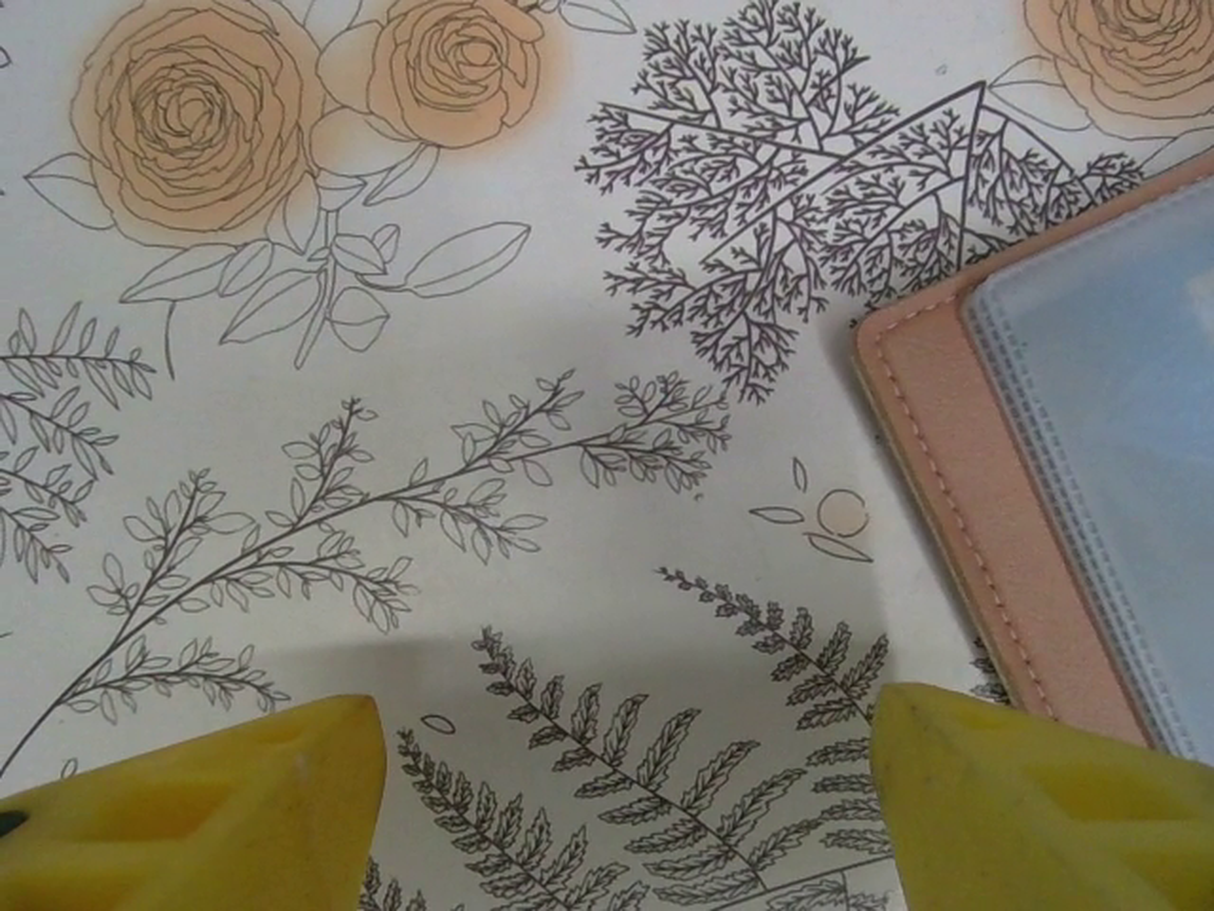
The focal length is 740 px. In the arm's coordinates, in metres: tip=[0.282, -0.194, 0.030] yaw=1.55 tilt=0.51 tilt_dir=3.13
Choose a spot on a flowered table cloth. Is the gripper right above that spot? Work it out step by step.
Flowered table cloth: pixel (427, 388)
Where the gripper would land: (627, 693)
Gap right in the picture ≈ -0.030 m
Gap up in the picture ≈ 0.045 m
Picture right, in the arm's axes = (cos(yaw), sin(yaw)) = (cos(1.55), sin(1.55)) = (0.021, 1.000)
Picture up, in the arm's axes = (-sin(yaw), cos(yaw)) = (-1.000, 0.021)
Move = gap right × picture right + gap up × picture up = -0.030 × (0.021, 1.000) + 0.045 × (-1.000, 0.021) = (-0.046, -0.029) m
Target = tip + move = (0.282, -0.194) + (-0.046, -0.029) = (0.236, -0.223) m
Distance to move = √((-0.046)² + (-0.029)²) = 0.054 m
Lined up (within 0.02 m)? 0.054 ≥ 0.02, so no
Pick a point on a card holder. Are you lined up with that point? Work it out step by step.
Card holder: pixel (1034, 388)
Where the gripper would land: (627, 693)
Gap right in the picture ≈ 0.055 m
Gap up in the picture ≈ 0.042 m
Picture right, in the arm's axes = (cos(yaw), sin(yaw)) = (cos(1.55), sin(1.55)) = (0.021, 1.000)
Picture up, in the arm's axes = (-sin(yaw), cos(yaw)) = (-1.000, 0.021)
Move = gap right × picture right + gap up × picture up = 0.055 × (0.021, 1.000) + 0.042 × (-1.000, 0.021) = (-0.041, 0.056) m
Target = tip + move = (0.282, -0.194) + (-0.041, 0.056) = (0.241, -0.138) m
Distance to move = √((-0.041)² + 0.056²) = 0.069 m
Lined up (within 0.02 m)? 0.069 ≥ 0.02, so no
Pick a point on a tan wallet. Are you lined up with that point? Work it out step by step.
Tan wallet: pixel (930, 390)
Where the gripper would land: (627, 693)
Gap right in the picture ≈ 0.042 m
Gap up in the picture ≈ 0.043 m
Picture right, in the arm's axes = (cos(yaw), sin(yaw)) = (cos(1.55), sin(1.55)) = (0.021, 1.000)
Picture up, in the arm's axes = (-sin(yaw), cos(yaw)) = (-1.000, 0.021)
Move = gap right × picture right + gap up × picture up = 0.042 × (0.021, 1.000) + 0.043 × (-1.000, 0.021) = (-0.042, 0.043) m
Target = tip + move = (0.282, -0.194) + (-0.042, 0.043) = (0.240, -0.151) m
Distance to move = √((-0.042)² + 0.043²) = 0.060 m
Lined up (within 0.02 m)? 0.060 ≥ 0.02, so no
